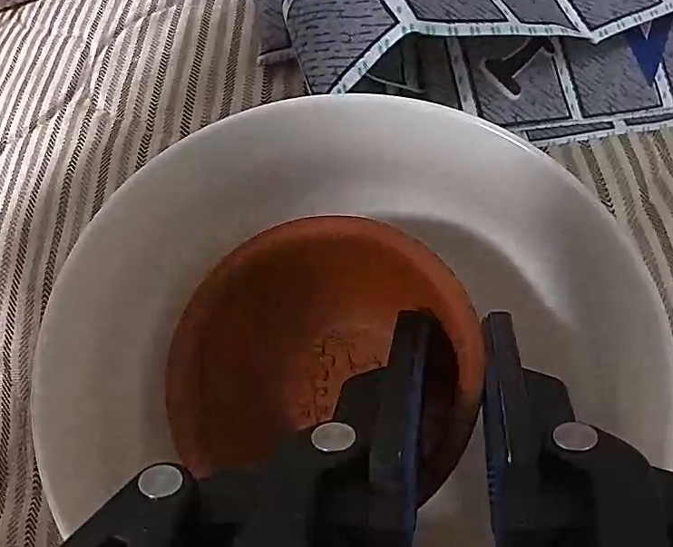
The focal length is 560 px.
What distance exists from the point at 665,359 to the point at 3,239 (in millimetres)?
219

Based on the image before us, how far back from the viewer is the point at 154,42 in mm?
228

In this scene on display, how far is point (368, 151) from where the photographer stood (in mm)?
122

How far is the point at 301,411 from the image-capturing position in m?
0.13

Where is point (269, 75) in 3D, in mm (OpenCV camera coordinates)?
(-28, -76, 208)

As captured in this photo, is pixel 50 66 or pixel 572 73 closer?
pixel 572 73

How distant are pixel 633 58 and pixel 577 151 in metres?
0.05

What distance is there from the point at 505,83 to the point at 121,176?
14.3cm

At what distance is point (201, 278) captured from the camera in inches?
5.14

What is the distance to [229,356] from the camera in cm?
12.7

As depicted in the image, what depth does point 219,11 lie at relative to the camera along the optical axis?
0.755ft

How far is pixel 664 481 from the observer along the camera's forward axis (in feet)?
0.22

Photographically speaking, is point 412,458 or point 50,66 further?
point 50,66

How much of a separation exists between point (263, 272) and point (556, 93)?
122 millimetres

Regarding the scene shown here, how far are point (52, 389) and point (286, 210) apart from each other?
0.222ft

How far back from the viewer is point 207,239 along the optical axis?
0.13m

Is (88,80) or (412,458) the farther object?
(88,80)

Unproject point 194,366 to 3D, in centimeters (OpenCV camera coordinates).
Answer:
(-3.3, 2.1, 12.4)

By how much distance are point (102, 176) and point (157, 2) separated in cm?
10.3

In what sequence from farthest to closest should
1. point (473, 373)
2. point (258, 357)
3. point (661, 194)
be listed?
point (661, 194), point (258, 357), point (473, 373)

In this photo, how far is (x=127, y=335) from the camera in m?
0.12

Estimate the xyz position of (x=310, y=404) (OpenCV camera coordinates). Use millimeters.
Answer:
(-7, 30, 128)

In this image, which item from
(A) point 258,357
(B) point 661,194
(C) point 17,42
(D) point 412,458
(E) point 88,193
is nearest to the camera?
(D) point 412,458
